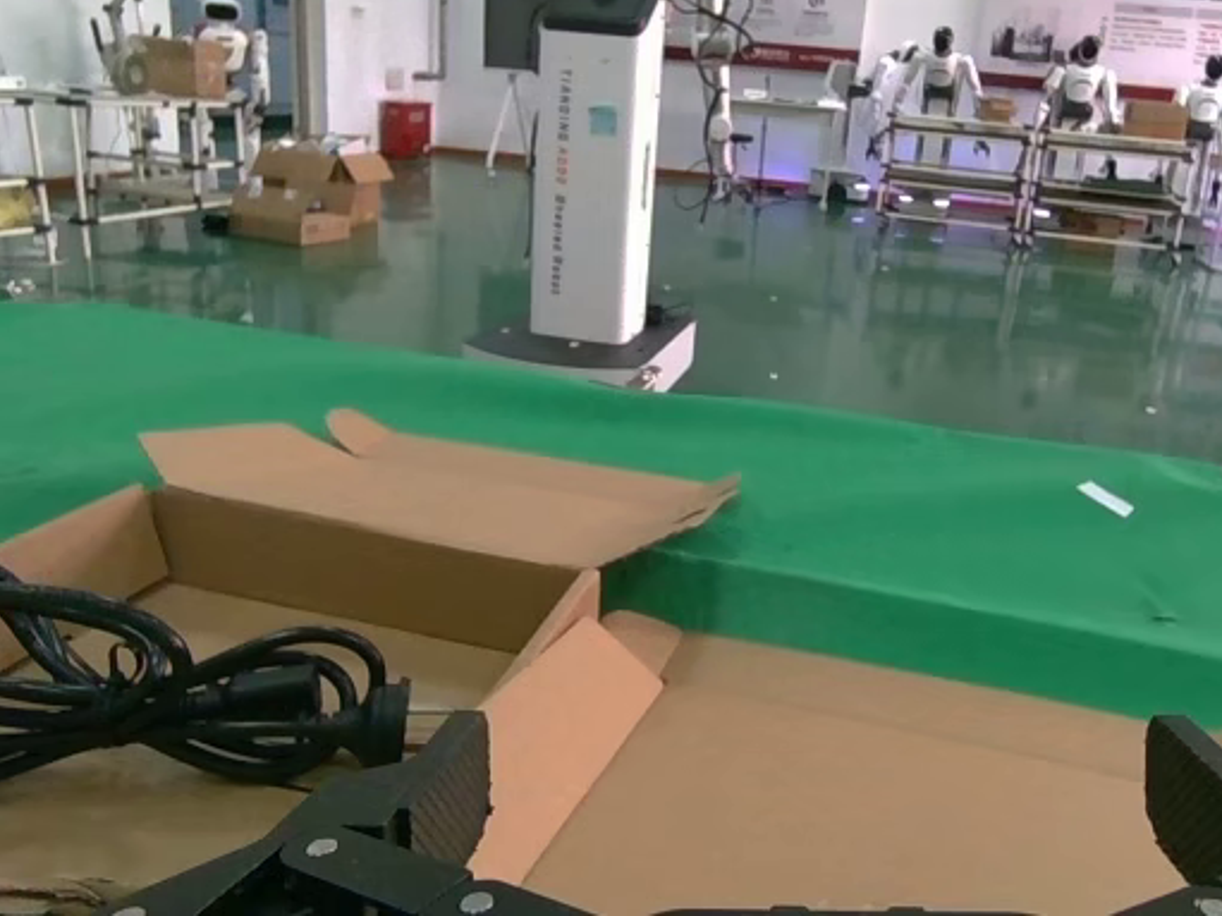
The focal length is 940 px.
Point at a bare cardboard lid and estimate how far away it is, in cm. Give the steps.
Location: (520, 520)
Edge pixels: (151, 457), (677, 530)
Size in pixels = √((677 − 151)² + (530 − 457)²) = 531 px
Real size ≈ 29.8 cm
Distance = focal length × real size ÷ size in pixels = 940 × 29.8 ÷ 531 = 52.8 cm
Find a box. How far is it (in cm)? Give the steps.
Location: (1149, 120)
Edge pixels: (1126, 117), (1188, 123)
Size in pixels = √((1188 − 1126)² + (123 − 117)²) = 62 px
Real size ≈ 36.3 cm
Distance = focal length × real size ÷ size in pixels = 940 × 36.3 ÷ 62 = 550.4 cm
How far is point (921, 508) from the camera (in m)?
0.633
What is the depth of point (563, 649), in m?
0.378
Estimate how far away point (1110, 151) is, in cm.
566.4
